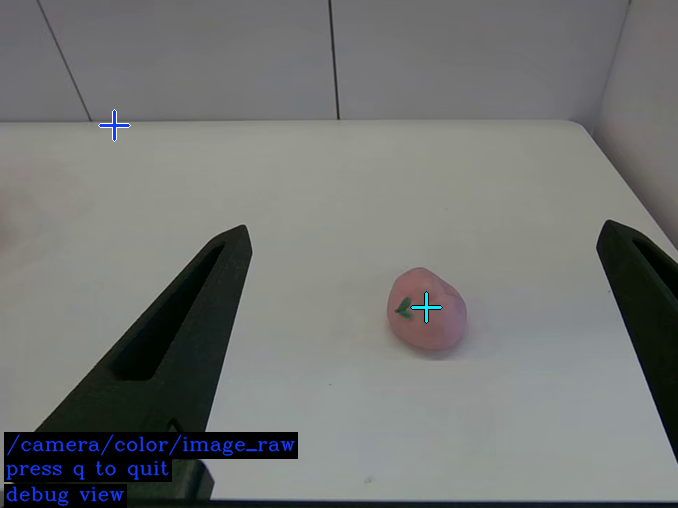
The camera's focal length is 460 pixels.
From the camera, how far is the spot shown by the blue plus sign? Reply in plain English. It's about 773 millimetres away.
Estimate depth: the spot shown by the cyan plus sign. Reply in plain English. The spot shown by the cyan plus sign sits about 328 millimetres away.
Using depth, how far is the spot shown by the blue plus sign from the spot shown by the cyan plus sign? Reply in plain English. It's about 662 millimetres.
